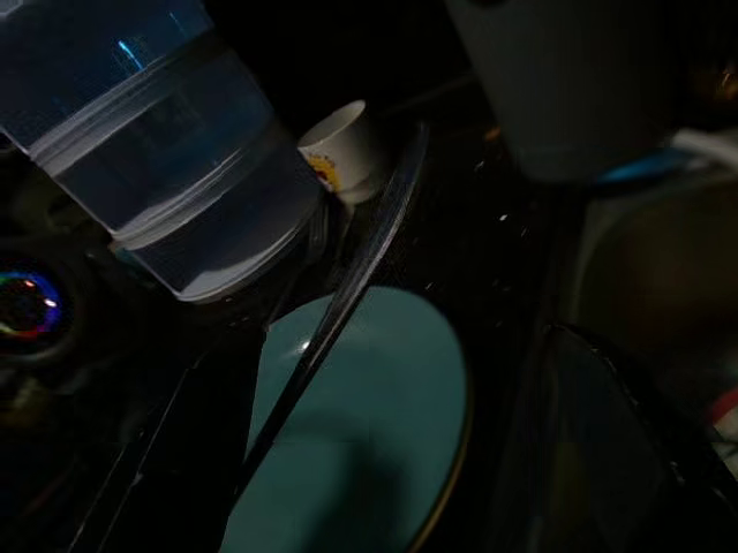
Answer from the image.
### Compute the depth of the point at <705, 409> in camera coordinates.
360 mm

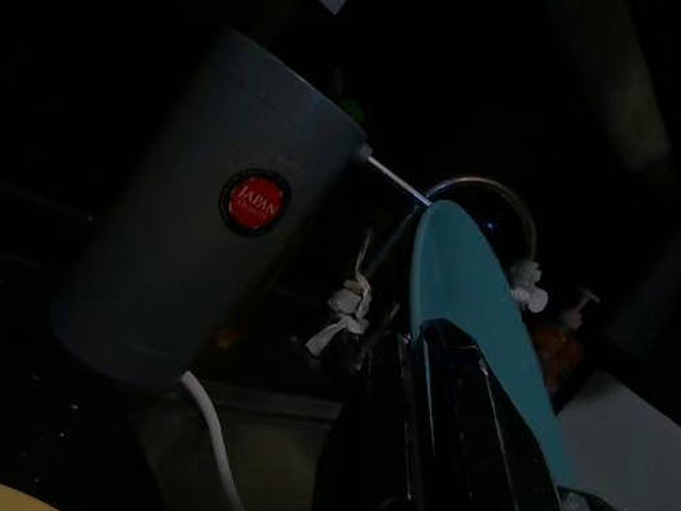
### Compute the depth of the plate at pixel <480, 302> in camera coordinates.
220 mm

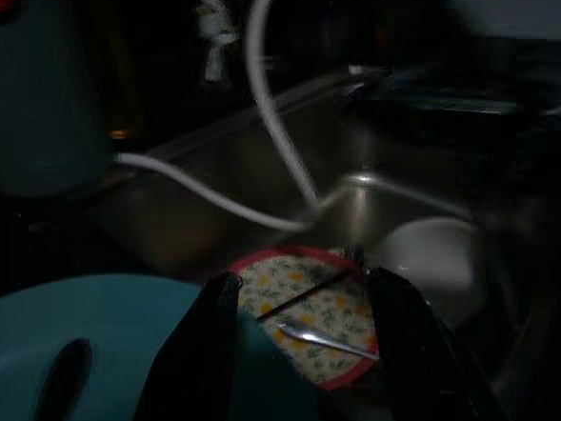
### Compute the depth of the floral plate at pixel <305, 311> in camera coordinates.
469 mm

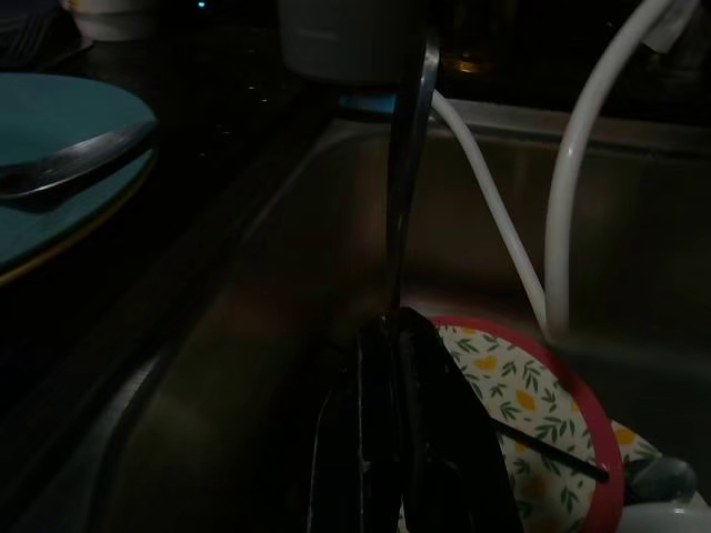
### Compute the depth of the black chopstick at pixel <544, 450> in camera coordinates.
312 mm

